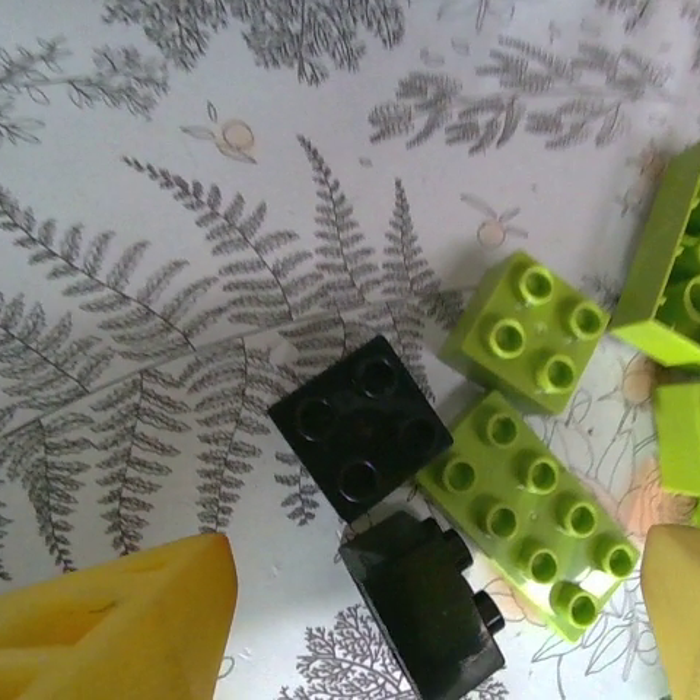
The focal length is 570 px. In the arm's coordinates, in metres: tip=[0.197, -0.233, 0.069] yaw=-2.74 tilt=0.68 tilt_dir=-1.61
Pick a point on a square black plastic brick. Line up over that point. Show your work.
Square black plastic brick: at (365, 430)
Spot straight below the gripper: (390, 530)
Error right in the picture ≈ -0.005 m
Error up in the picture ≈ 0.022 m
Picture right, in the arm's axes = (cos(yaw), sin(yaw)) = (cos(-2.74), sin(-2.74)) = (-0.920, -0.391)
Picture up, in the arm's axes = (-sin(yaw), cos(yaw)) = (0.391, -0.920)
Move = error right · picture right + error up · picture up = -0.005 · (-0.920, -0.391) + 0.022 · (0.391, -0.920) = (0.013, -0.018) m
Target = tip + move = (0.197, -0.233) + (0.013, -0.018) = (0.210, -0.251) m
Distance to move = √(0.013² + (-0.018)²) = 0.022 m
Lined up to begin with (within 0.02 m)? 0.022 ≥ 0.02, so no
